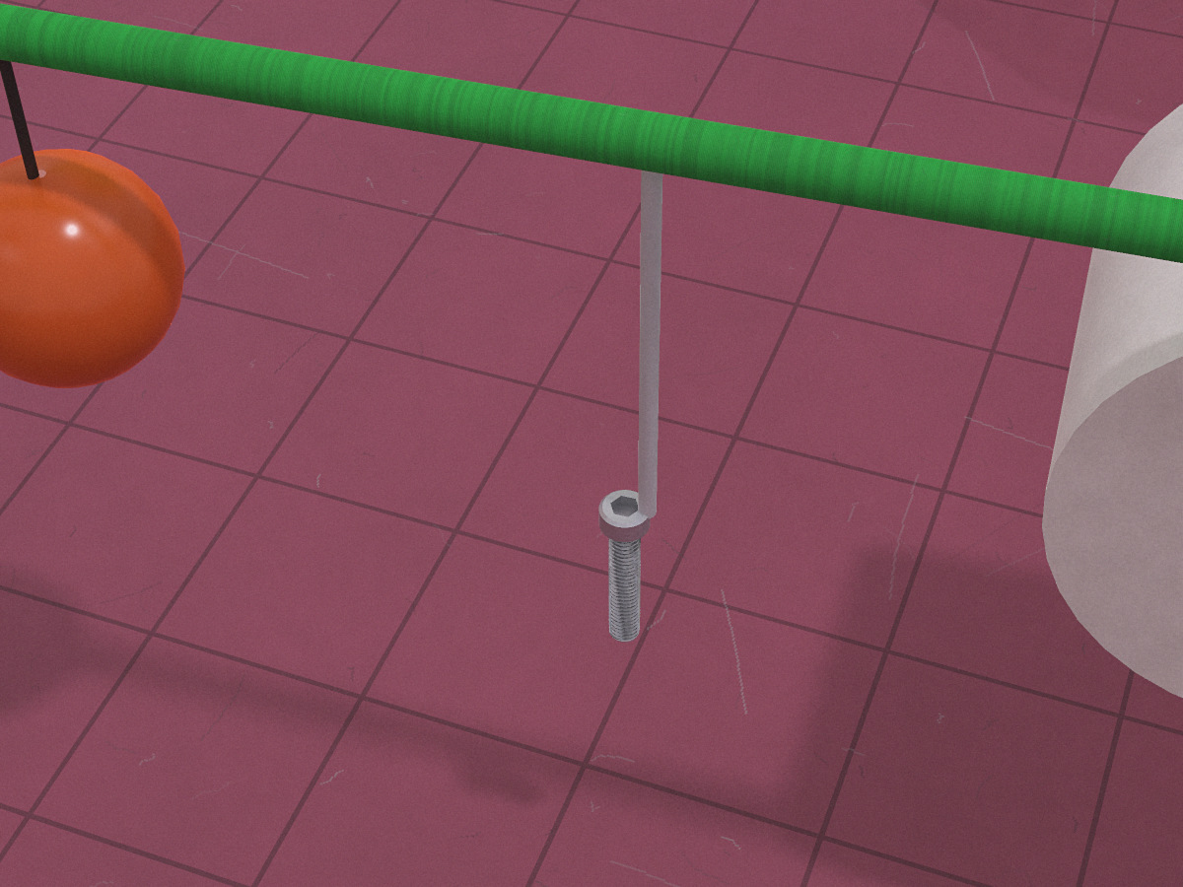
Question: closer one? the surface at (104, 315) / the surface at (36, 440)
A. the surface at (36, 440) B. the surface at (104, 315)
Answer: B. the surface at (104, 315)

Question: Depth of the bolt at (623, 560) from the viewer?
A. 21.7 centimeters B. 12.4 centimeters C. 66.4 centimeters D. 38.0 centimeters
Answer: D. 38.0 centimeters

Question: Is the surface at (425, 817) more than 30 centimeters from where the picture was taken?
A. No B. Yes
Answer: B. Yes

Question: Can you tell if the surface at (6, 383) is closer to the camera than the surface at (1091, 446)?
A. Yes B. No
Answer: B. No

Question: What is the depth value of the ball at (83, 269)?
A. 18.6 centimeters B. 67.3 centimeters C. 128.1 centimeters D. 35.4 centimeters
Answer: D. 35.4 centimeters

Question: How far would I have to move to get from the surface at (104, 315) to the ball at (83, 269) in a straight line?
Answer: 0.9 centimeters.

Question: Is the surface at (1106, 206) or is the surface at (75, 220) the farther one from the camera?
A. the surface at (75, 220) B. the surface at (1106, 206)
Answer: A. the surface at (75, 220)

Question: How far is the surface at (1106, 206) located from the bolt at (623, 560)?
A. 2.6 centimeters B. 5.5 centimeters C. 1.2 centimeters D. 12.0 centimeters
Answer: D. 12.0 centimeters

